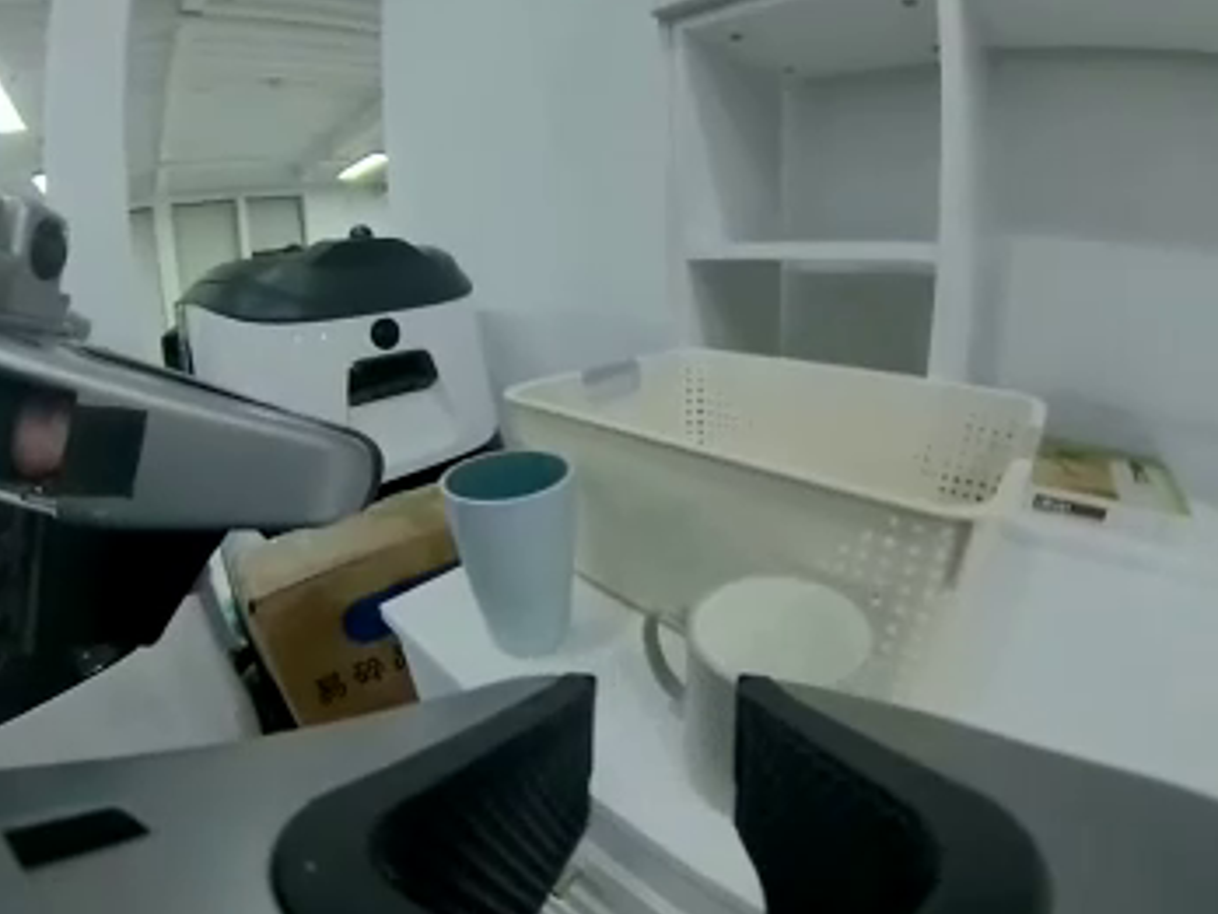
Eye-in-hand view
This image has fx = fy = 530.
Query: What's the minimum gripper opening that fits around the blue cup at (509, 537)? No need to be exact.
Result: 7 centimeters
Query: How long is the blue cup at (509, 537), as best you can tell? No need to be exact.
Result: 13 centimeters
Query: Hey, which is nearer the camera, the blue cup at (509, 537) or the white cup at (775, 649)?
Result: the white cup
